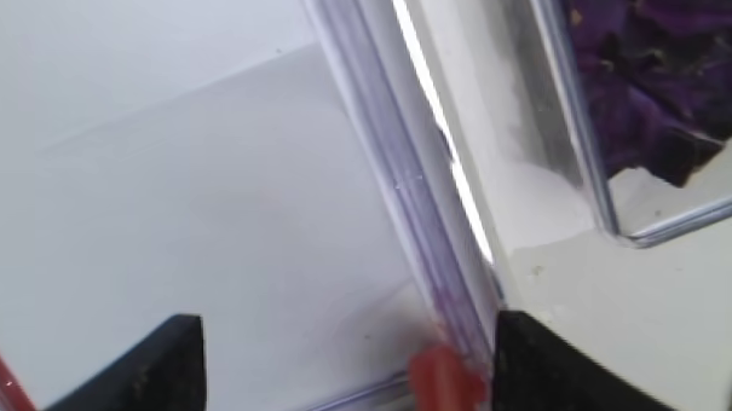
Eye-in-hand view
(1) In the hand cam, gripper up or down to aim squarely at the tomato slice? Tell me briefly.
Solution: Needs to go down.
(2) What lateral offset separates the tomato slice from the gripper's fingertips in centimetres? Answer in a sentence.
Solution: It's 3.1cm to the right.
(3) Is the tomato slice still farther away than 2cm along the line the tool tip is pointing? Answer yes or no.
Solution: Yes.
